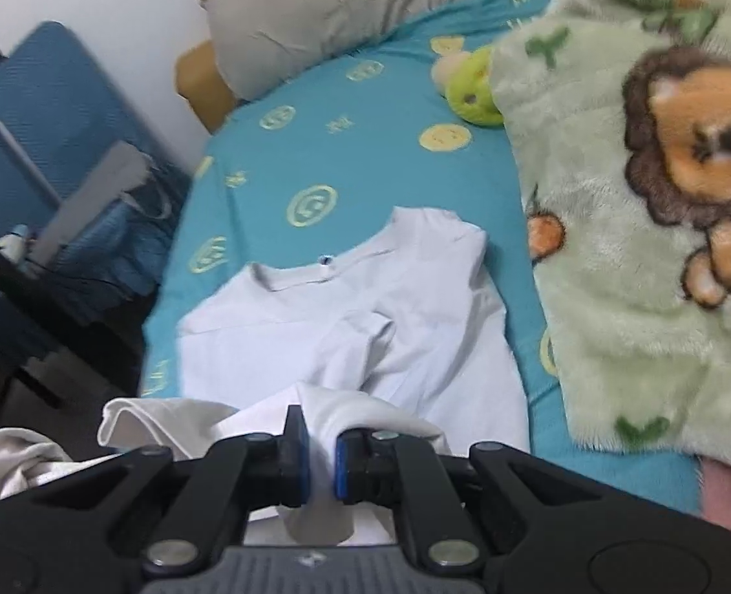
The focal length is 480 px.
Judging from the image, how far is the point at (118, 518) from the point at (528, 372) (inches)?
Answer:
13.1in
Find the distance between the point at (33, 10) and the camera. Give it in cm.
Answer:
92.0cm
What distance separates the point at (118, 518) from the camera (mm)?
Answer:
61mm
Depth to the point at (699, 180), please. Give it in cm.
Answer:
23.3cm
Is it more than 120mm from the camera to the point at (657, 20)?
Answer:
yes
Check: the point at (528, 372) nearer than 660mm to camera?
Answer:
yes
